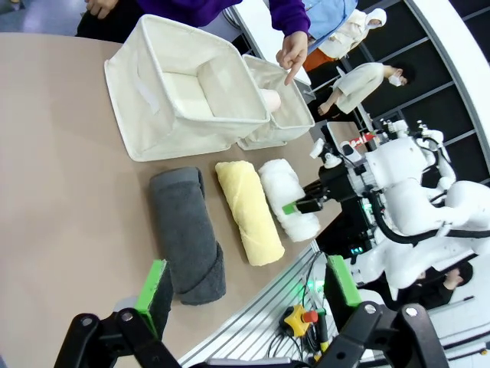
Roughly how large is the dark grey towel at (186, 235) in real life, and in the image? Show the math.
True span ≈ 20.1 cm
Opposite edges: (169, 170), (205, 303)
Span in the image = √((205 − 169)² + (303 − 170)²) = 138 px
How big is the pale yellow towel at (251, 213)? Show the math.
True span ≈ 21.2 cm
Opposite edges: (232, 162), (270, 262)
Span in the image = √((270 − 232)² + (262 − 162)²) = 107 px
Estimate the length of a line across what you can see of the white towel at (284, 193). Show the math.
True span ≈ 21.6 cm
Opposite edges: (269, 161), (306, 239)
Span in the image = √((306 − 269)² + (239 − 161)²) = 86 px
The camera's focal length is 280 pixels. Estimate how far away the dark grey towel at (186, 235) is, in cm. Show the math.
Distance = focal length × true span / span in the image = 280 × 20.1 / 138 = 40.8 cm
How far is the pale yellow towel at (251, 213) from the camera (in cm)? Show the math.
Distance = focal length × true span / span in the image = 280 × 21.2 / 107 = 55.5 cm
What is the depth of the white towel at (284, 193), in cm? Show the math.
Distance = focal length × true span / span in the image = 280 × 21.6 / 86 = 70.3 cm
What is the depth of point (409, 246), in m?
0.784
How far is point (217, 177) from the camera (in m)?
0.586
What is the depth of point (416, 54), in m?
3.336
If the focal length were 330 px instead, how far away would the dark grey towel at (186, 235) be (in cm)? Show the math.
Distance = focal length × true span / span in the image = 330 × 20.1 / 138 = 48.1 cm
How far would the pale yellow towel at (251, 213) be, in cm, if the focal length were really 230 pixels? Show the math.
Distance = focal length × true span / span in the image = 230 × 21.2 / 107 = 45.6 cm
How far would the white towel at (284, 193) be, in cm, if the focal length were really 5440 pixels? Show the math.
Distance = focal length × true span / span in the image = 5440 × 21.6 / 86 = 1366.3 cm
